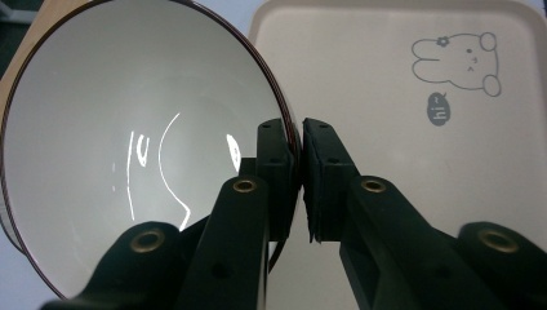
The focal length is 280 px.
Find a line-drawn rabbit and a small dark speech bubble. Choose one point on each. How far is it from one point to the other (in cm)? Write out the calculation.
Line-drawn rabbit: at (459, 61), depth: about 24.9 cm
Small dark speech bubble: at (440, 109), depth: about 23.7 cm
Gap in the image plane: about 5.2 cm
Depth gap = 24.9 - 23.7 = 1.2 cm
Distance = sqrt(gap in the image plane^2 + depth gap^2) = sqrt(5.2^2 + 1.2^2) = 5.3 cm
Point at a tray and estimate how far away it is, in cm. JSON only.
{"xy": [361, 78], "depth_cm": 25.8}
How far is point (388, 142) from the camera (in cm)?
23.4
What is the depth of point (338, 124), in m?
0.246
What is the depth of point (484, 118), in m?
0.229
